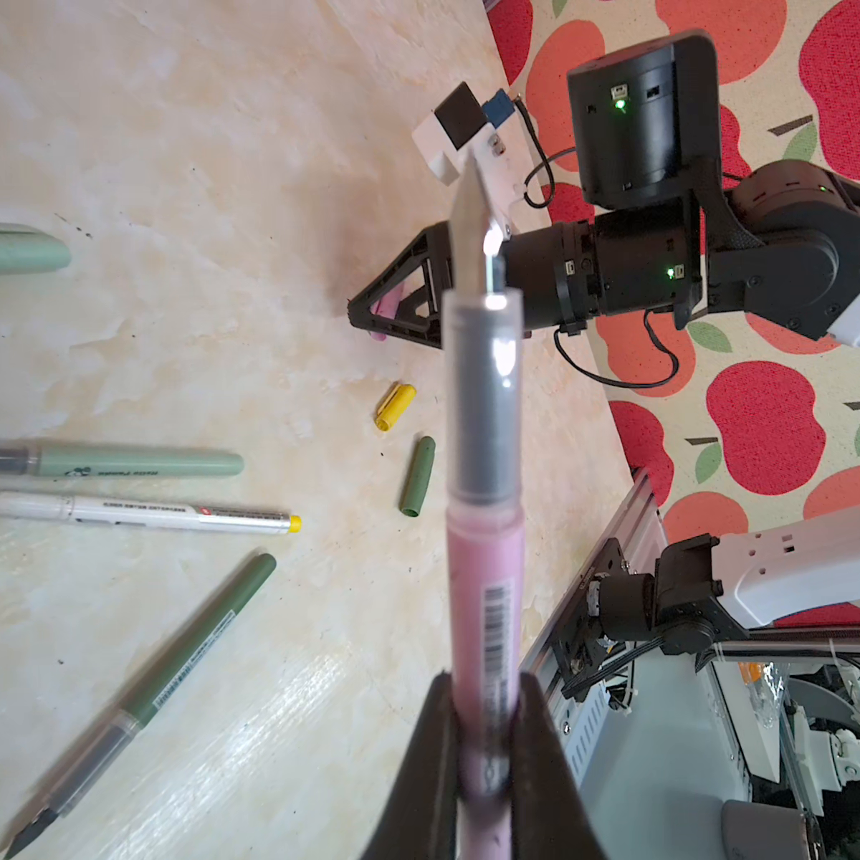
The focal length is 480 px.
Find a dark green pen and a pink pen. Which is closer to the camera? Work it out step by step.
Dark green pen: at (150, 694), depth ≈ 19.4 cm
Pink pen: at (499, 532), depth ≈ 6.6 cm
Depths: 6.6 < 19.4
Closer to the camera: pink pen
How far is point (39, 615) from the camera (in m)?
0.180
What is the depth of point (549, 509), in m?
0.507
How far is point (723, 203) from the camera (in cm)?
23.5
